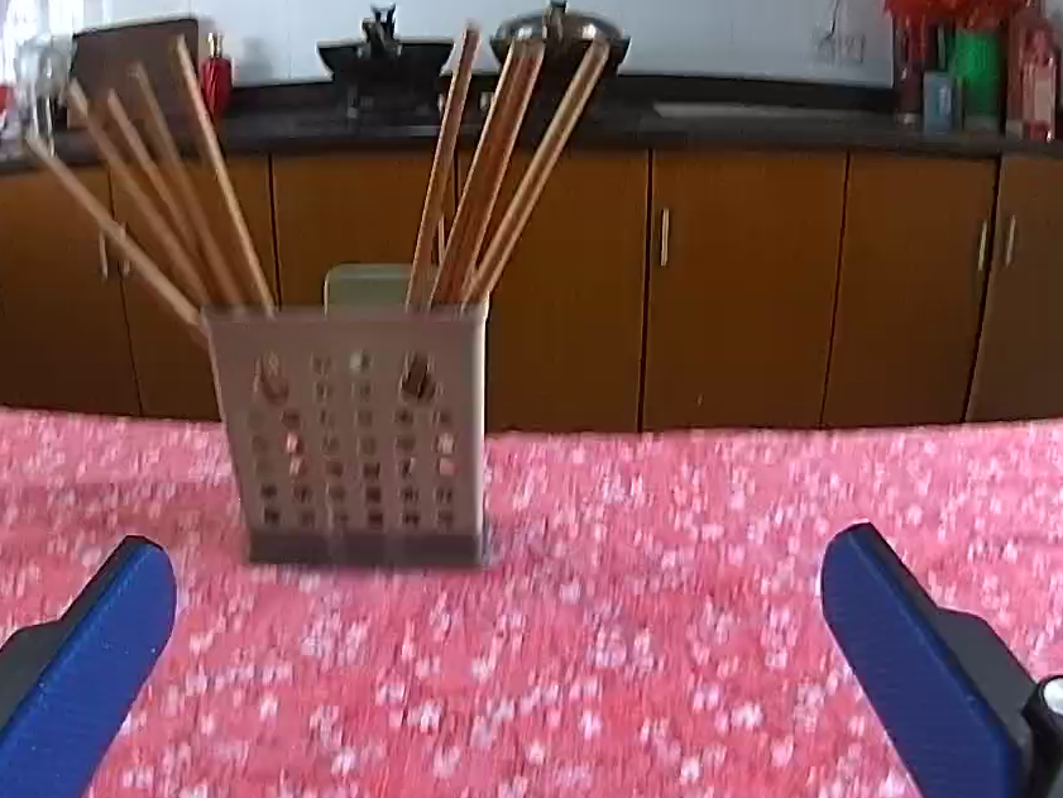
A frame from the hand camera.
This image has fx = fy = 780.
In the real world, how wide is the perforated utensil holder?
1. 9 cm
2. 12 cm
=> 2.
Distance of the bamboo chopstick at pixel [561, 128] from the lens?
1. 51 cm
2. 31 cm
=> 2.
